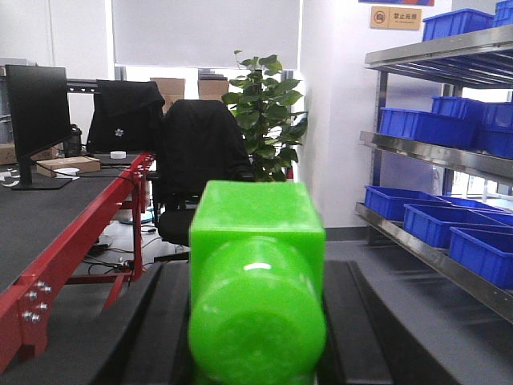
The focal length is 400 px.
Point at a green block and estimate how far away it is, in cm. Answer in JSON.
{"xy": [256, 322], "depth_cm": 7.9}
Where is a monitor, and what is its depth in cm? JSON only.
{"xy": [36, 113], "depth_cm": 144.7}
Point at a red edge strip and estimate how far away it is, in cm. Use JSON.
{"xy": [73, 241], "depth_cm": 103.6}
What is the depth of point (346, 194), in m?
3.04
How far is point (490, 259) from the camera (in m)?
1.73
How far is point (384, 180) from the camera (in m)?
3.09
